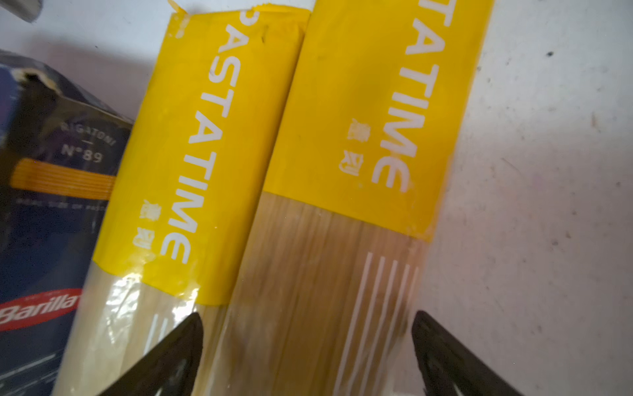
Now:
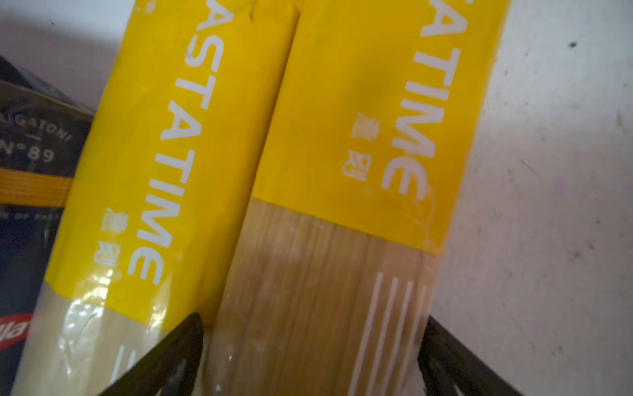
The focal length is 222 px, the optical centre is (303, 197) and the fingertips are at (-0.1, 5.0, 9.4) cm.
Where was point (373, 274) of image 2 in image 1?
[364, 253]
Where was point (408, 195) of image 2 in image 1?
[394, 188]
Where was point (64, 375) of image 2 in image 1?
[108, 339]
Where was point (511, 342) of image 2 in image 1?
[494, 321]
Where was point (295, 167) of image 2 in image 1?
[299, 165]
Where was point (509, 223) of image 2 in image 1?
[492, 215]
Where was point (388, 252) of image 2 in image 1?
[377, 235]
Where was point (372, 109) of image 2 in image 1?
[364, 115]
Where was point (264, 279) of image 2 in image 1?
[273, 258]
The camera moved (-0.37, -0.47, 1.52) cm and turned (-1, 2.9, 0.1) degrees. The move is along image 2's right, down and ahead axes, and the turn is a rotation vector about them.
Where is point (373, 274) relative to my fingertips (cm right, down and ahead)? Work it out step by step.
Match in image 1: (364, 253)
Lens distortion: small
With the camera's turn undone = (364, 253) rotated by (1, -2.9, -0.1) degrees = (352, 248)
Parallax in y = 248 - 274 = -26 px
Pixels from centre = 248 - 197 = 51 px
Depth = (focal length × move down - pixels from centre × move ahead) / parallax = (222 × (-0.47) - 51 × 1.52) / (-26) = (-104.34 - 77.52) / (-26) = -181.86 / (-26) = 7.0 cm
Right of the camera = (x - centre x) × depth / focal length = (373 - 303) × 7.0 / 222 = 2.2 cm
Down from the camera = (y - centre y) × depth / focal length = (274 - 197) × 7.0 / 222 = 2.4 cm
Offset = (right, down, depth) - fingertips = (2.2, 2.4, 7.0) - (-0.1, 5.0, 9.4) = (2.3, -2.6, -2.4) cm
If I closed now, would that point be between the fingertips? no
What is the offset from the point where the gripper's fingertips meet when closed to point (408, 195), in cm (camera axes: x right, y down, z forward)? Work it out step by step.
Match in image 1: (394, 188)
Lens distortion: small
With the camera's turn undone = (394, 188) rotated by (1, -2.9, -0.1) degrees = (381, 184)
Parallax in x = 381 - 408 = -27 px
Pixels from centre = 381 - 303 = 78 px
Depth = (focal length × move right - pixels from centre × move ahead) / parallax = (222 × (-0.37) - 78 × 1.52) / (-27) = (-82.14 - 118.56) / (-27) = -200.7 / (-27) = 7.4 cm
Right of the camera = (x - centre x) × depth / focal length = (408 - 303) × 7.4 / 222 = 3.5 cm
Down from the camera = (y - centre y) × depth / focal length = (195 - 197) × 7.4 / 222 = -0.1 cm
Offset = (right, down, depth) - fingertips = (3.5, -0.1, 7.4) - (-0.1, 5.0, 9.4) = (3.6, -5.1, -2.0) cm
If I closed now, would that point be between the fingertips? no
